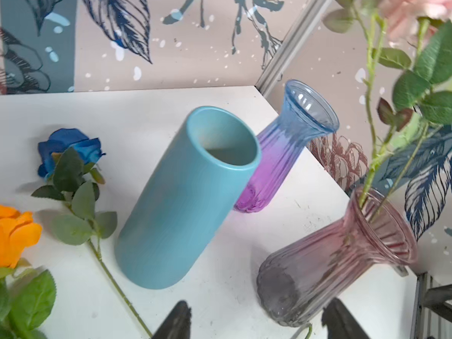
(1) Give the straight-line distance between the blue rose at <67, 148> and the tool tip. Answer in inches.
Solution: 12.5 in away.
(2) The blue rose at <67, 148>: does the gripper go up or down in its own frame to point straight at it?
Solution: You'd move down.
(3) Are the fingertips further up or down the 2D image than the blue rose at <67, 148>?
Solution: In the 2D image, the fingertips appear further down.
